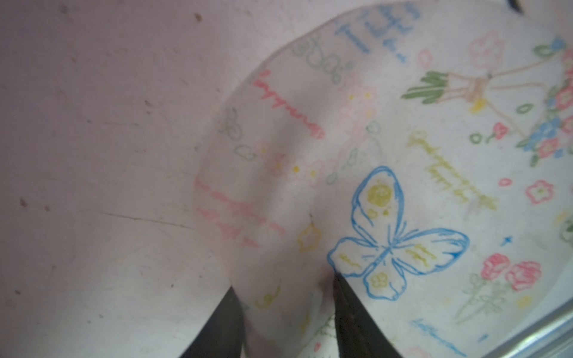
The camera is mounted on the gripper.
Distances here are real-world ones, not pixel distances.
Between point (402, 256) and point (198, 245), how far is it?
3.6 in
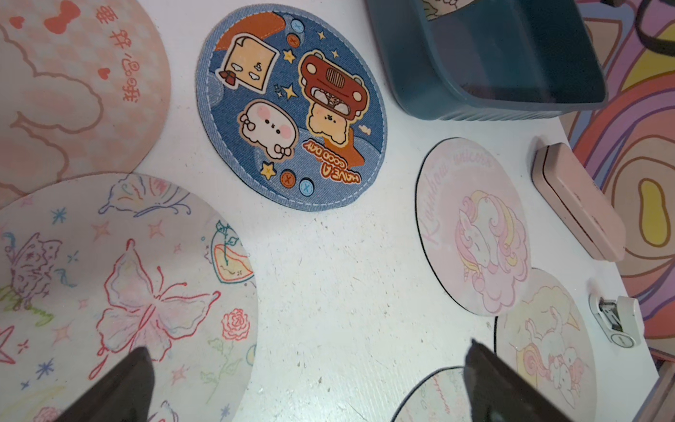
Between point (91, 6) and point (482, 60), how far is it?
17.6 in
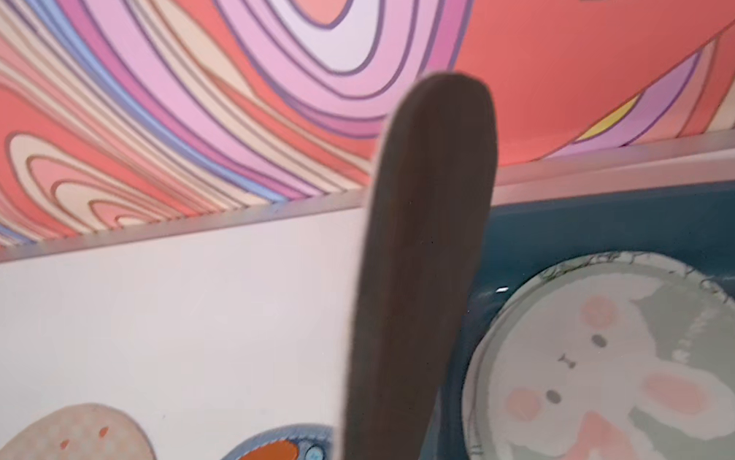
Between point (66, 184) and point (537, 232), how far is it?
17.0 in
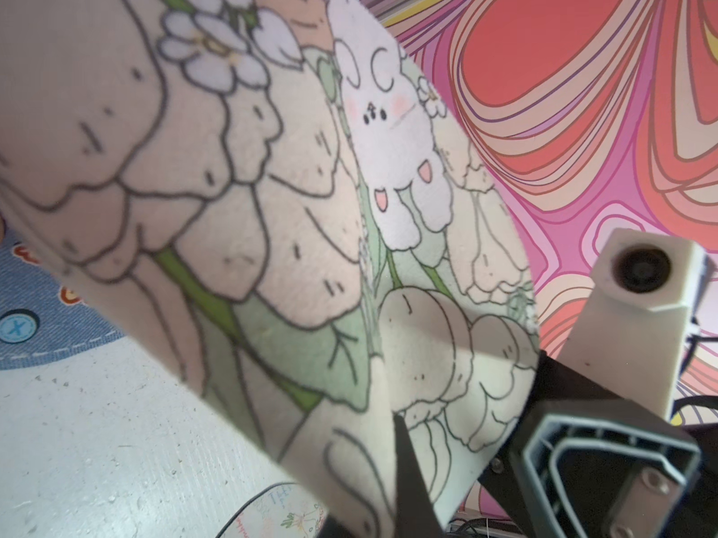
Between point (316, 177) and point (611, 515), how far is it?
6.1 in
